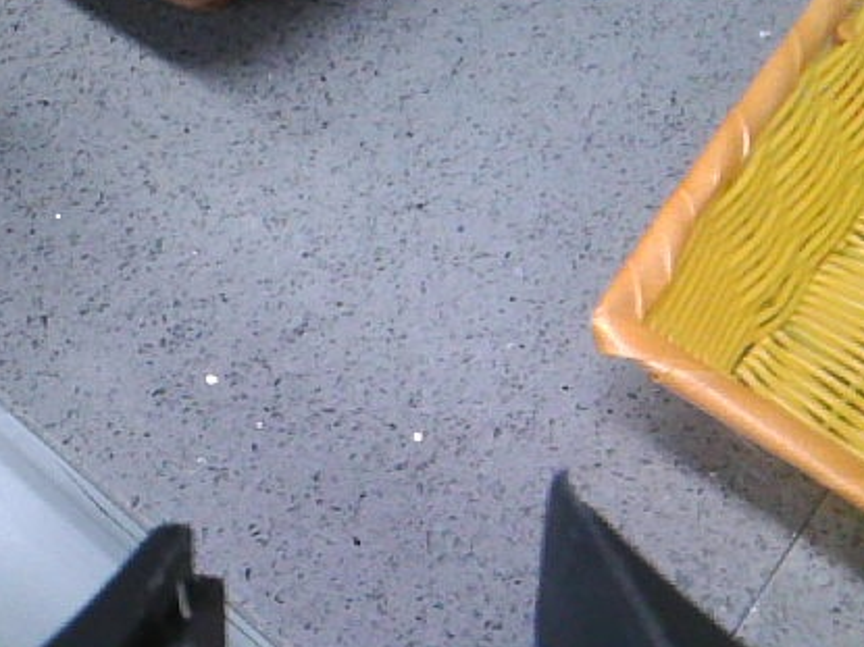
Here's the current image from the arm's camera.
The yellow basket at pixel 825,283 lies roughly 10.7 inches from the fingertips.
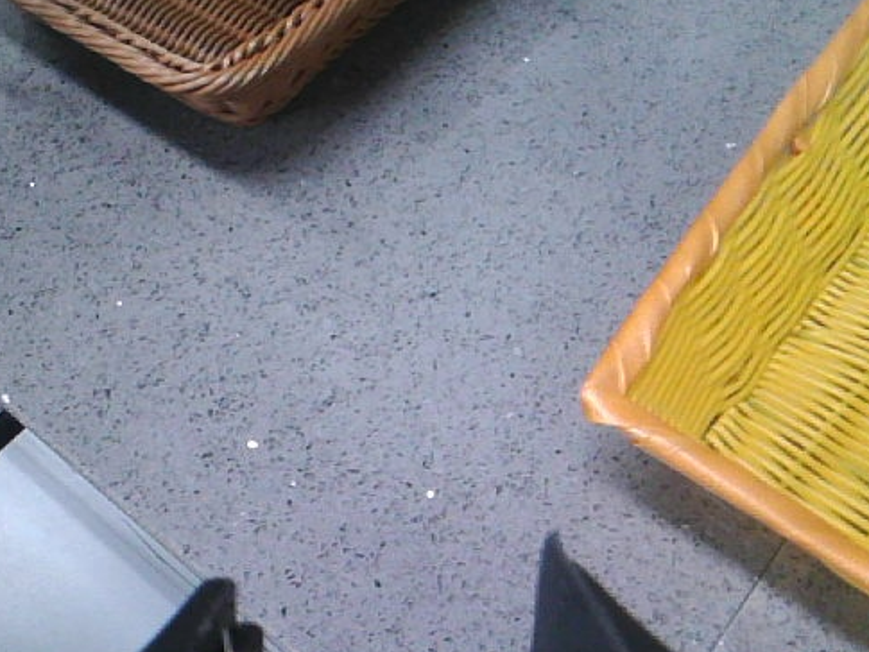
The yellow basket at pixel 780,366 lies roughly 10.6 inches from the fingertips.
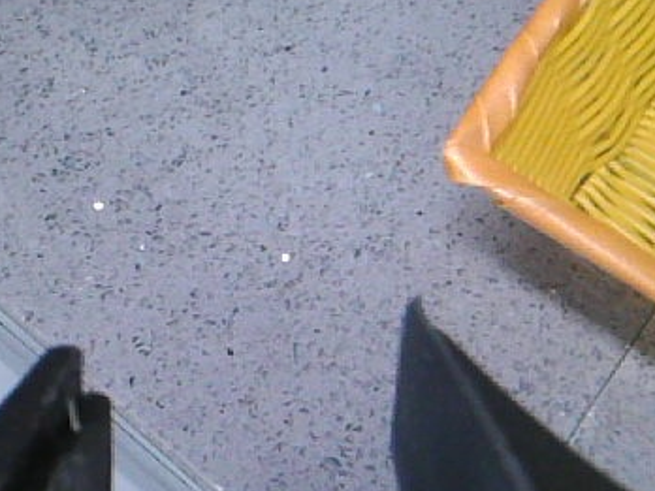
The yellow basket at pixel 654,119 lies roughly 10.7 inches from the fingertips.
